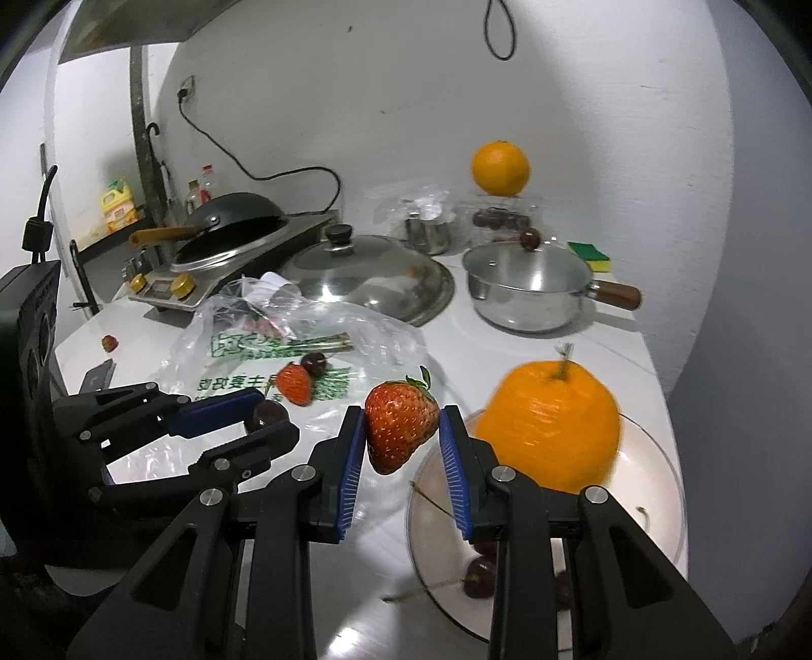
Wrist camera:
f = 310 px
Teleop here, how wide is the stray strawberry @ <294, 384> so I can set the jaws?
(a) 1.6 inches
(b) 0.8 inches
(c) 3.2 inches
(d) 0.4 inches

(a) 1.6 inches

Camera-to-small pot @ <562, 275> range?
(a) 13.7 inches
(b) 3.9 inches
(c) 7.3 inches
(d) 2.1 inches

(a) 13.7 inches

What distance separates the stray strawberry @ <294, 384> from the camera?
(a) 7.2 inches
(b) 4.8 inches
(c) 16.6 inches
(d) 11.0 inches

(d) 11.0 inches

Which sits in front relative to the camera, the large strawberry @ <401, 411> or the domed lid @ <376, 273>?
(a) the large strawberry
(b) the domed lid

(a) the large strawberry

